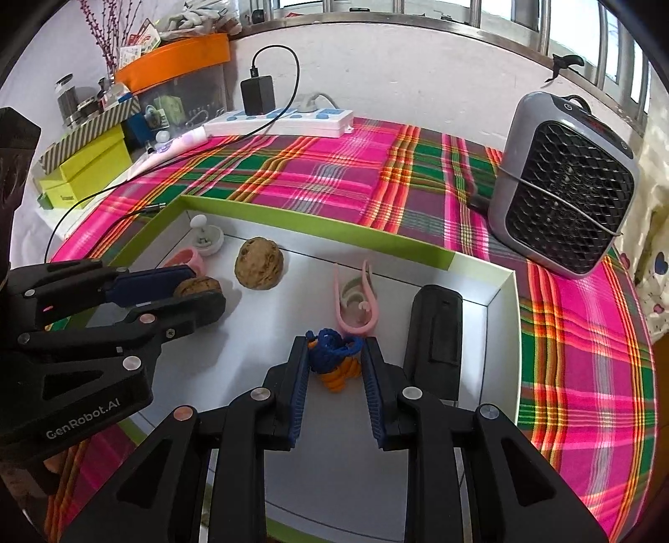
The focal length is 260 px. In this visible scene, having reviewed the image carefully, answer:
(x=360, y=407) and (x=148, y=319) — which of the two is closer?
(x=148, y=319)

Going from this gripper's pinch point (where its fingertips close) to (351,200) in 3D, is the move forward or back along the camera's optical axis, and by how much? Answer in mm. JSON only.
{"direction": "forward", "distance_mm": 83}

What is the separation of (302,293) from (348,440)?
0.283 ft

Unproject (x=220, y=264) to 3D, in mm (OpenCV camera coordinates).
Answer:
(-79, -11, 168)

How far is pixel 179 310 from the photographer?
105 mm

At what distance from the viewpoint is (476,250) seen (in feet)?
0.576

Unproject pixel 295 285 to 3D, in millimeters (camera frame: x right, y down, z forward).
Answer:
(-23, 3, 156)

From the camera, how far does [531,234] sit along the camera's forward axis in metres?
0.146

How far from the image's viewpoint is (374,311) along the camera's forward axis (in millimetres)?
123

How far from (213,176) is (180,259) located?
0.504 ft

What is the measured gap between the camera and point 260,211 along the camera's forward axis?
0.506 ft

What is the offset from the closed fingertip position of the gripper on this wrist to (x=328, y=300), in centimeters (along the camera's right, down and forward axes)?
(-0.3, -2.5, 1.9)

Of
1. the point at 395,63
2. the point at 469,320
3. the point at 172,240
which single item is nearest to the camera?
the point at 469,320

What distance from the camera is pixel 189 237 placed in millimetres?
188

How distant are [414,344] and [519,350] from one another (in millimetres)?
51

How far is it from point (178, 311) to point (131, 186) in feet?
1.043

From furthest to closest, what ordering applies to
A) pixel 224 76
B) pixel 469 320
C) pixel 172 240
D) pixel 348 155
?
pixel 224 76
pixel 348 155
pixel 172 240
pixel 469 320

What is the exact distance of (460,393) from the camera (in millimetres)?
110

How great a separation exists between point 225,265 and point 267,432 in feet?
0.423

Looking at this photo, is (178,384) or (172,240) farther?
(172,240)

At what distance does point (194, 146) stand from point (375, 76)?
351 mm

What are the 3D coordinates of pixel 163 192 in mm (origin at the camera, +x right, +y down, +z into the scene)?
(-202, -105, 246)

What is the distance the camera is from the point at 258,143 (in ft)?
1.033

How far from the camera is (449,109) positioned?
0.368 m

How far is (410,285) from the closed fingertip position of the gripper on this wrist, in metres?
0.061

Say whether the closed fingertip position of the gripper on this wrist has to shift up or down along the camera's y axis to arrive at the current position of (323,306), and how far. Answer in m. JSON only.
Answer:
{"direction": "up", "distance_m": 0.021}

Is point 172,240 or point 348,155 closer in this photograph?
point 172,240
